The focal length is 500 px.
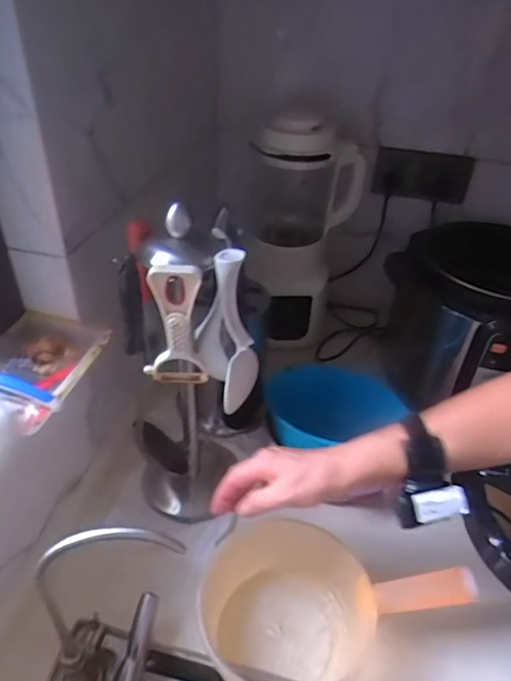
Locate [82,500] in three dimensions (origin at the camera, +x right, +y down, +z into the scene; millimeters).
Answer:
(-234, 216, 671)

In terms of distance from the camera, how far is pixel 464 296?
69.7 centimetres

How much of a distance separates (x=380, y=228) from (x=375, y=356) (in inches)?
10.97

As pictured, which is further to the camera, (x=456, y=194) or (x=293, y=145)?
(x=456, y=194)

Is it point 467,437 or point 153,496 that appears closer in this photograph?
point 467,437

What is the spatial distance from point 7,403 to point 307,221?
2.406 feet

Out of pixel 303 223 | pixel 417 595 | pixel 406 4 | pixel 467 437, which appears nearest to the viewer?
pixel 467 437

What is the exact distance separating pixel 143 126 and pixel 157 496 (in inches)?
22.52

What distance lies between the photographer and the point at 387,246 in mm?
1077

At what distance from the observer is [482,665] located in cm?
55.0

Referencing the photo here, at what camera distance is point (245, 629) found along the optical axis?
57.3 cm

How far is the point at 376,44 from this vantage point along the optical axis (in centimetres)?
76.1

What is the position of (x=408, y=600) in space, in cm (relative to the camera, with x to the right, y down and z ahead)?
(16.4, 27.9, 53.2)

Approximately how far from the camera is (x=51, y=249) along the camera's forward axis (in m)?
0.548

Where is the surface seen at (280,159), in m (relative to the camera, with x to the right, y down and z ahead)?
(0.041, -0.290, 0.793)

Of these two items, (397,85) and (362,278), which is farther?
(362,278)

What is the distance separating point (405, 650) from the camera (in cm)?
56.6

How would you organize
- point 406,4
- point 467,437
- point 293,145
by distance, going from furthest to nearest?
point 293,145 > point 406,4 > point 467,437

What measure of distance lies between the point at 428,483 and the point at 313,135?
0.557 m

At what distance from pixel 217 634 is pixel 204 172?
0.711m

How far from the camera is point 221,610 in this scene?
1.898ft

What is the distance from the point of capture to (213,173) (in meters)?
0.896

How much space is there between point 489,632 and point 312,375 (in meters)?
0.396
